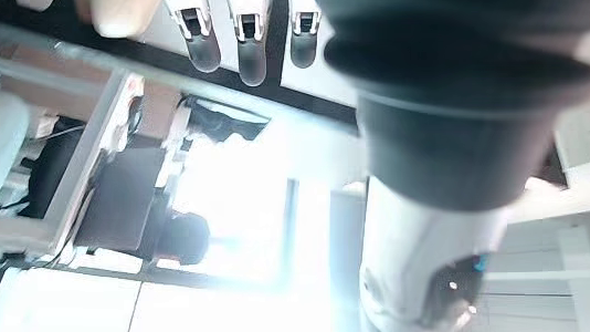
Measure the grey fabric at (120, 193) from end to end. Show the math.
Physical span ≈ 30.4 cm
Opposite edges: (105, 248), (133, 148)
Span in pixels = √((133 - 105)² + (248 - 148)²) = 104 px
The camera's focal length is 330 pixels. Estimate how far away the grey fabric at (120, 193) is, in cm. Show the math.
Distance from the camera = focal length × physical span / span in pixels = 330 × 30.4 / 104 = 96.5 cm
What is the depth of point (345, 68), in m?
0.067
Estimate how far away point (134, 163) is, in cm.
105.1
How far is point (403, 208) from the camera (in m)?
0.071
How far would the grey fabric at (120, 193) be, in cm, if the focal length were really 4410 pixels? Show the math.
Distance from the camera = focal length × physical span / span in pixels = 4410 × 30.4 / 104 = 1289.1 cm
